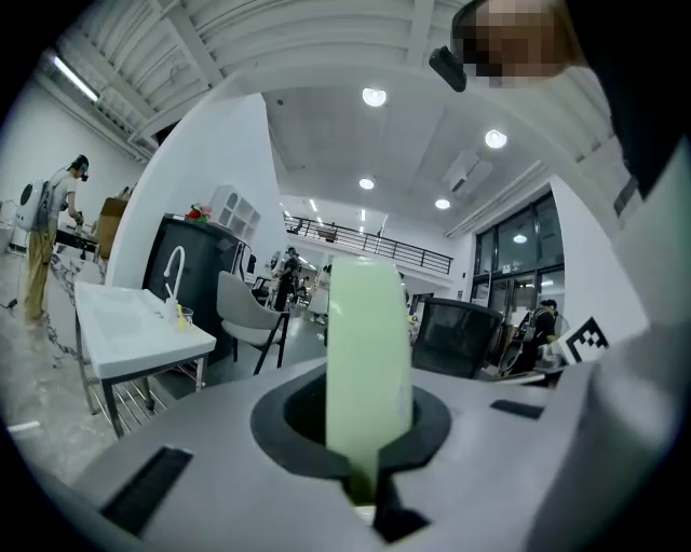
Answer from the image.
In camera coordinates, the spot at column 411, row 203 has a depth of 6.26 m.
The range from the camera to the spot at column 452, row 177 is 3.98 m.
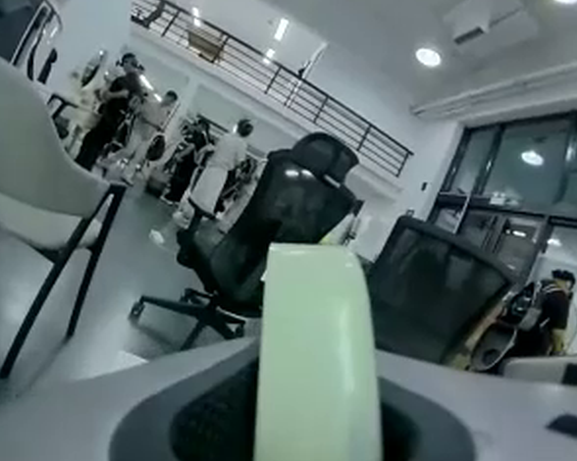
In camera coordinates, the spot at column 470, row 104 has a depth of 5.33 m.
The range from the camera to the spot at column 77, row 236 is 0.68 m.
